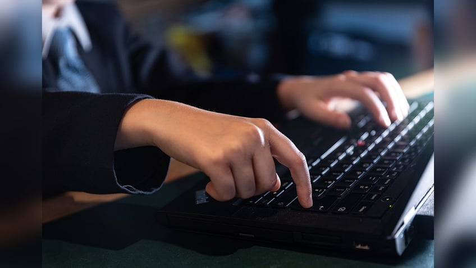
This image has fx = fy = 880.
Which one is deeper in the image, the black laptop keyboard or the striped tie?
1: the striped tie
2: the black laptop keyboard
1
The laptop — depth?
1: 183cm
2: 283cm
3: 119cm
4: 77cm
4
In this picture, how far from the camera is the keyboard key at (347, 203)?
1: 73cm
2: 51cm
1
Say the depth of the surface at (161, 66).
1: 99cm
2: 140cm
3: 70cm
4: 50cm
2
The surface at (225, 230) vs the surface at (142, 71): is the first one nearer the camera?
1: No
2: Yes
2
